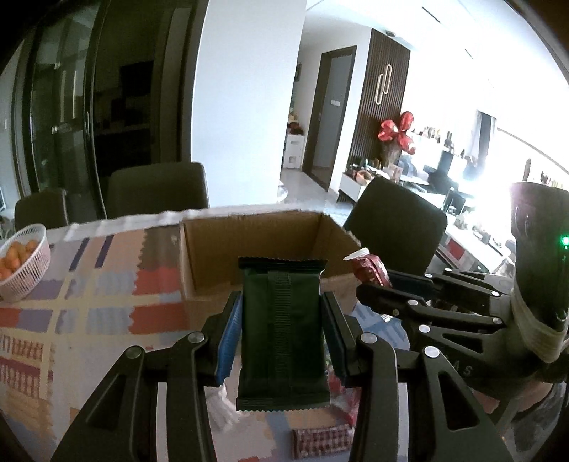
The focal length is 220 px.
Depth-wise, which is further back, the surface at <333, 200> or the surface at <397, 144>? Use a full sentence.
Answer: Seen from the camera, of the surface at <333, 200> and the surface at <397, 144> the further one is the surface at <333, 200>.
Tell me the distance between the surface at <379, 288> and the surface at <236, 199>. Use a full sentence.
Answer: The straight-line distance between the surface at <379, 288> and the surface at <236, 199> is 141 cm.
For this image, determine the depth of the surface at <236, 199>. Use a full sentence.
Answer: From the viewpoint of this photo, the surface at <236, 199> is 146 cm away.
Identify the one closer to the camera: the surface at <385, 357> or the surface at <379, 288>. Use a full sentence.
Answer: Of the surface at <379, 288> and the surface at <385, 357>, the one nearer the lens is the surface at <385, 357>.
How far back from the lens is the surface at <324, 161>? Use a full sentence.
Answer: From the viewpoint of this photo, the surface at <324, 161> is 321 cm away.
